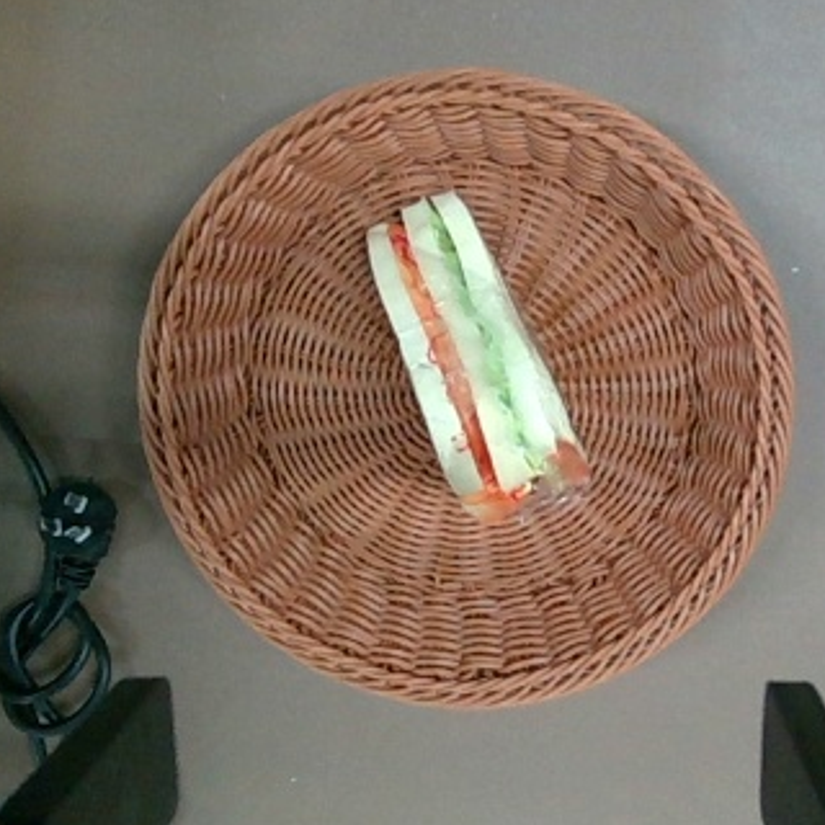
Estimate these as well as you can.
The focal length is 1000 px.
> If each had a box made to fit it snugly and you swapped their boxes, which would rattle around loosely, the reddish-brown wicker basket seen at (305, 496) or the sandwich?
the sandwich
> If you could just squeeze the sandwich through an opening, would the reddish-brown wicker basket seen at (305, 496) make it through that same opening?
no
